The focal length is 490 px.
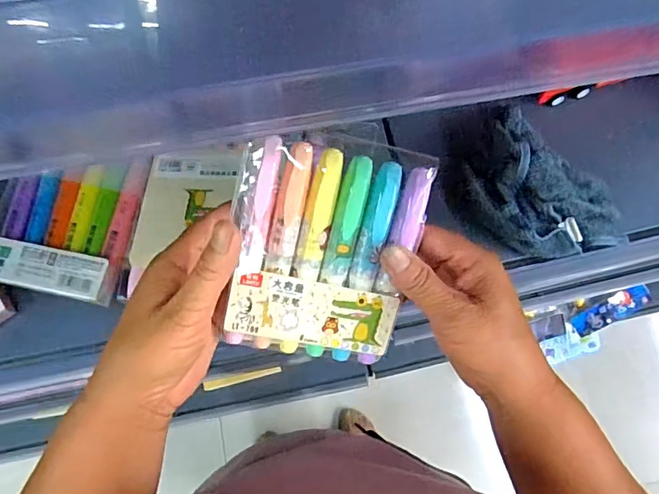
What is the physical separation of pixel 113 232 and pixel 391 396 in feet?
3.411

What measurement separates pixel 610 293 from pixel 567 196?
92.0cm

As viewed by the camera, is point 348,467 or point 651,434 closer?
point 348,467

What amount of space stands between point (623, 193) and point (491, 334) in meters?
0.860

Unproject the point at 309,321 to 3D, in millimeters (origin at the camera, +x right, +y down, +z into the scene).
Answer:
(-14, 50, 329)

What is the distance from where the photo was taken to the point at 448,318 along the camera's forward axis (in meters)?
0.302

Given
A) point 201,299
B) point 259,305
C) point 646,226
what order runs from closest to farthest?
point 201,299
point 259,305
point 646,226

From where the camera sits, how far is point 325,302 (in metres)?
0.326

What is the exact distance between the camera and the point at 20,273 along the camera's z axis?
1.407 feet

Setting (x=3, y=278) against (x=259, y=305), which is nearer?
(x=259, y=305)

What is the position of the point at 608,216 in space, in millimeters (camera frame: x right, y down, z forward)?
(588, -65, 1023)

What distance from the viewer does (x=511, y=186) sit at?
0.458m

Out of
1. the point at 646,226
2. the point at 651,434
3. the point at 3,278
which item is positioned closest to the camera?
the point at 3,278

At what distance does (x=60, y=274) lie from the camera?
1.396 feet

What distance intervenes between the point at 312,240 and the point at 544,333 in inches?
43.05

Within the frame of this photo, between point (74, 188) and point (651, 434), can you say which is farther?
point (651, 434)

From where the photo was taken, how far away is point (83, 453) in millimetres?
274

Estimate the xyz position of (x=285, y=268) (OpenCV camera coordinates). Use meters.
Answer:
(-0.029, 0.014, 0.326)

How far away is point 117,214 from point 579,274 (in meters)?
1.050

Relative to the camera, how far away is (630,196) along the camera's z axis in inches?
38.60

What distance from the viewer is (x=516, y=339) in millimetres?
311

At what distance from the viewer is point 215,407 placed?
123.8 cm

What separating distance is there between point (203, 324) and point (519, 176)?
0.318 m
